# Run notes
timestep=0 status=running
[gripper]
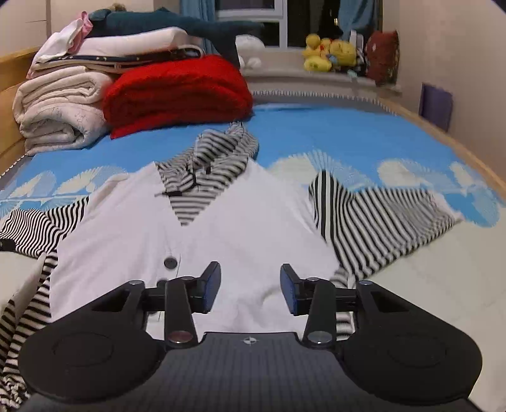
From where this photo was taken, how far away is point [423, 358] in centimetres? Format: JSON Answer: {"result_cm": 4.0}
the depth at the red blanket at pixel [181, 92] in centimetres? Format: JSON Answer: {"result_cm": 73.0}
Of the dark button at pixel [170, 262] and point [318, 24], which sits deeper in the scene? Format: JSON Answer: {"result": "point [318, 24]"}
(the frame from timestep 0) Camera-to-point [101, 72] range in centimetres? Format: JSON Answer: {"result_cm": 71.5}
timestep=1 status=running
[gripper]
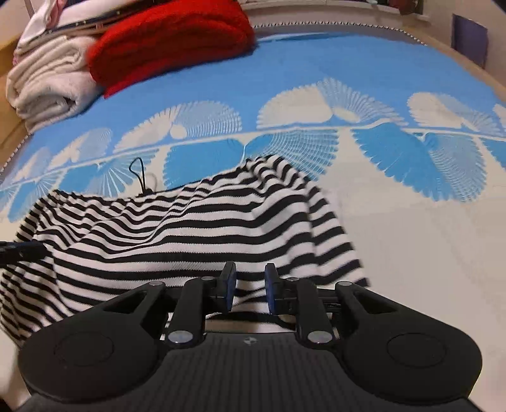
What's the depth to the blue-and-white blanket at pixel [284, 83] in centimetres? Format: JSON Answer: {"result_cm": 46.8}
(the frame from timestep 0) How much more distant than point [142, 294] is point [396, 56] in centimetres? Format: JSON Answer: {"result_cm": 92.6}
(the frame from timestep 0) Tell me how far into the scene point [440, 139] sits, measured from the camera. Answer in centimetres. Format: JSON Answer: {"result_cm": 74.4}
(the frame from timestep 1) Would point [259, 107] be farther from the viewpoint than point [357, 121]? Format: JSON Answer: {"result": true}
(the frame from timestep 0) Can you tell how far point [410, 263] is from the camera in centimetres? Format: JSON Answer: {"result_cm": 32.5}
